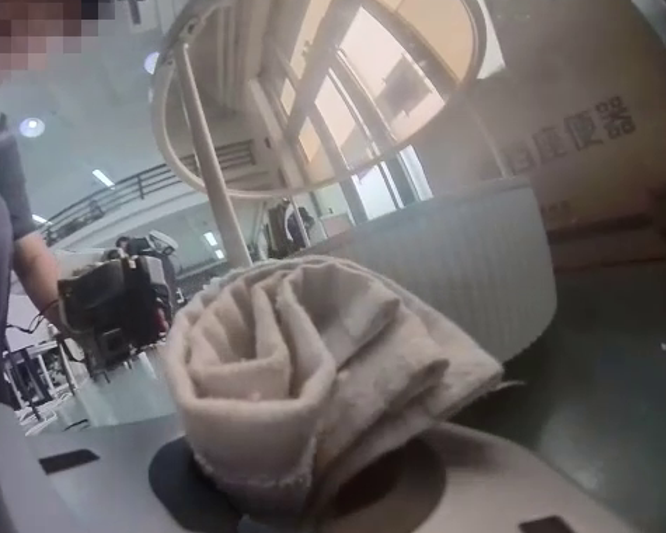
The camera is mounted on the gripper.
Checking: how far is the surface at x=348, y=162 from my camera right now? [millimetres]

2604

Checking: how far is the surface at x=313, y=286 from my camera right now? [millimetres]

83

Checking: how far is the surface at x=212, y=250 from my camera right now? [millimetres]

5092

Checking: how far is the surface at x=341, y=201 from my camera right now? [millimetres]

3063

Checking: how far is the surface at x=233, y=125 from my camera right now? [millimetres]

4583

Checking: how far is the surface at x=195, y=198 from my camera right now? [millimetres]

3864

